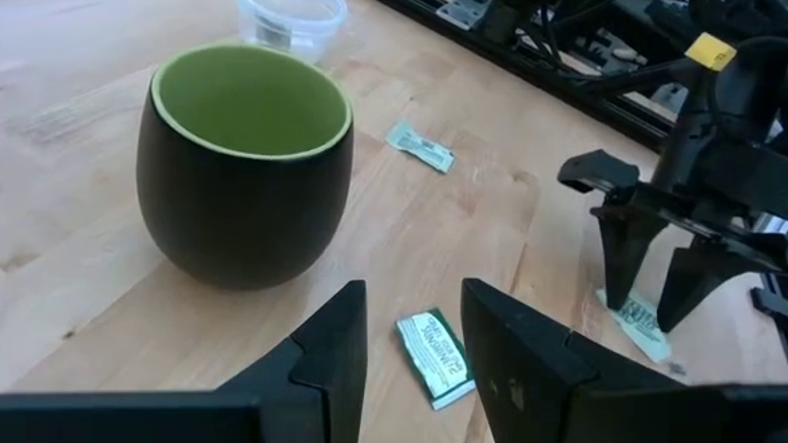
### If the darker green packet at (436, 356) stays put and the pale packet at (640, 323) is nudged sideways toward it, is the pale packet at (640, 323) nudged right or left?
left

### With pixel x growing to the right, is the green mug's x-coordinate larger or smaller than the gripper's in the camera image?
smaller

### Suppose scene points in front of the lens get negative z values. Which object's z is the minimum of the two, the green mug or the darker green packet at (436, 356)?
the darker green packet

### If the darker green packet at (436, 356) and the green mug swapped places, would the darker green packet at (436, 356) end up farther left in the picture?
yes

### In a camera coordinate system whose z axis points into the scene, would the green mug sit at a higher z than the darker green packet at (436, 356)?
no

